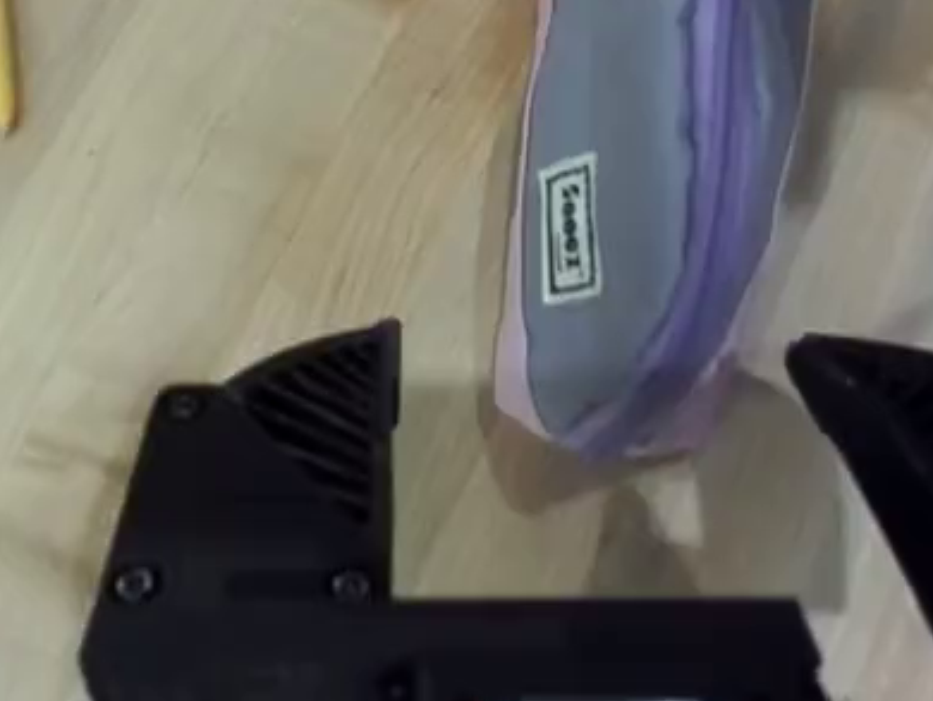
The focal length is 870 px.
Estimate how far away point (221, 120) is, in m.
0.313
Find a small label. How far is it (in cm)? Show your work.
Position in the image: (568, 180)
Endpoints: (567, 159), (573, 300)
Span in the image = √((573 − 567)² + (300 − 159)²) = 141 px
Physical span ≈ 3.9 cm
Depth = focal length × physical span / span in the image = 870 × 3.9 / 141 = 24.1 cm
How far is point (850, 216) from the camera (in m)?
0.302
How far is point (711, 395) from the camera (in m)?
0.268
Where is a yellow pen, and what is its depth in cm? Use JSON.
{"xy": [5, 99], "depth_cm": 31.1}
